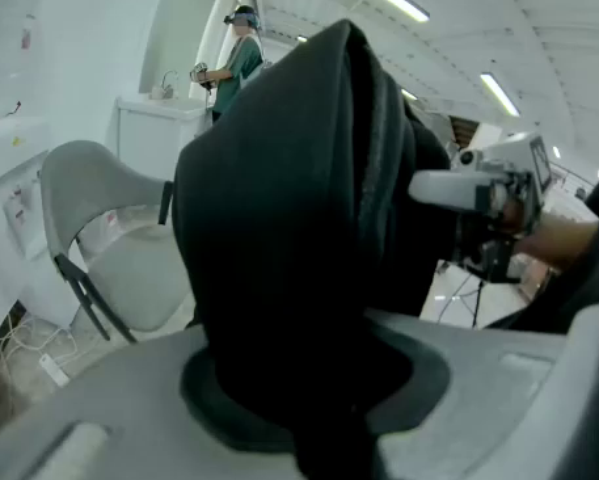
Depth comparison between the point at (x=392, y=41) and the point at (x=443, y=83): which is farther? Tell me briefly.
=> It would be the point at (x=443, y=83).
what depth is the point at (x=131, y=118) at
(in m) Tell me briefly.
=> That's 0.95 meters.
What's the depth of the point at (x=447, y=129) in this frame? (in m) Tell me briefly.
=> Approximately 5.29 meters.
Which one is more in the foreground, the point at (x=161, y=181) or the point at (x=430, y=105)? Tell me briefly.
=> The point at (x=161, y=181) is in front.
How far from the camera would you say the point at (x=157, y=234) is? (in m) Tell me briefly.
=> About 0.74 meters.
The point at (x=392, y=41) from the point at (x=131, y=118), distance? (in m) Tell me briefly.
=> Close to 4.57 meters.
